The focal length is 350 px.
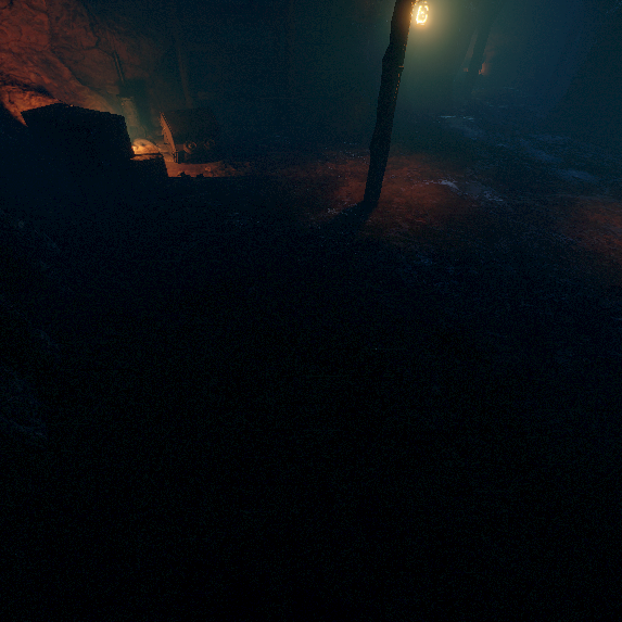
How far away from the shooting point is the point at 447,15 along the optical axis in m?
14.2

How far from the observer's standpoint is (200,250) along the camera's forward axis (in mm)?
7223

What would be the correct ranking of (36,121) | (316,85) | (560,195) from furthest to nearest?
(316,85)
(560,195)
(36,121)

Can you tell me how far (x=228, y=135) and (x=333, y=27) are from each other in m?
5.22

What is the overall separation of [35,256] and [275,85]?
9.50 m

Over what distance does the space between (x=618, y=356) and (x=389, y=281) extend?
3.91 metres

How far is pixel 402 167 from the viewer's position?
1118 cm

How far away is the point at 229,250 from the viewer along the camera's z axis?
292 inches

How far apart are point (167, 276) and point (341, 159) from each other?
7.50 meters

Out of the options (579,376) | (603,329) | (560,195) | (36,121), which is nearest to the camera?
(579,376)

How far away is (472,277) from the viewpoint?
7.03 metres

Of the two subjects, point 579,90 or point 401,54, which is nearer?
point 401,54

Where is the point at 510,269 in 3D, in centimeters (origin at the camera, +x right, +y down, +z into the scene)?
(421, -88, 727)

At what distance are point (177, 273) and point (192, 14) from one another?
31.0ft

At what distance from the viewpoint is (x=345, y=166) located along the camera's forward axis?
1101cm

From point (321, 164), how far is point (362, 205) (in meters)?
2.76

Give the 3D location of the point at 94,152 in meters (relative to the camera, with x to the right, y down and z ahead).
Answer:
(-4.85, -3.56, 7.97)

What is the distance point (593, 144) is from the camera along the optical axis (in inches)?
541

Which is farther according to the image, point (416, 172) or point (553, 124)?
point (553, 124)

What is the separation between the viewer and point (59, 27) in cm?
1003

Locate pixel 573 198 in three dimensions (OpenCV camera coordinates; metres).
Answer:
(7.39, -3.19, 9.73)

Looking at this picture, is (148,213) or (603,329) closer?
(603,329)

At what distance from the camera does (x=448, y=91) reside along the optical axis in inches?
639
